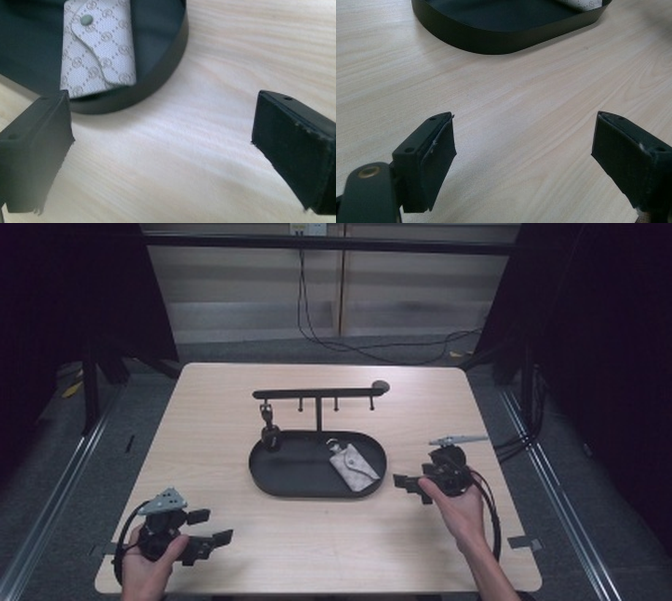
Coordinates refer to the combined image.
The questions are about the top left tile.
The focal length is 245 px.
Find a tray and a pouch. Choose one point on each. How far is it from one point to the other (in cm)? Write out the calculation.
Tray: pixel (172, 59), depth ≈ 17.9 cm
Pouch: pixel (99, 38), depth ≈ 18.8 cm
Gap across the image ≈ 5.8 cm
Depth gap = 18.8 − 17.9 = 0.9 cm
Distance = √(gap across the image² + depth gap²) = √(5.8² + 0.9²) = 5.9 cm
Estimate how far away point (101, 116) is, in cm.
19.3
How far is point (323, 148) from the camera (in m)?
0.066
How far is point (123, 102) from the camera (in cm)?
18.0
